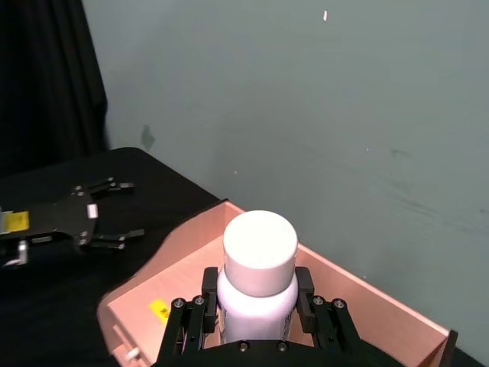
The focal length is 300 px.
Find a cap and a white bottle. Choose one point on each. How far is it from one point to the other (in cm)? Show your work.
Cap: at (260, 238), depth ≈ 13.3 cm
White bottle: at (257, 282), depth ≈ 12.6 cm
Gap in the image plane ≈ 1.7 cm
Depth gap = 13.3 - 12.6 = 0.7 cm
Straight-line distance = √(gap in the image plane² + depth gap²) = √(1.7² + 0.7²) = 1.8 cm
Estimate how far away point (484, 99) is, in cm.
29.5
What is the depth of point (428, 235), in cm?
37.6
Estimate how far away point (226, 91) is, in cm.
54.6
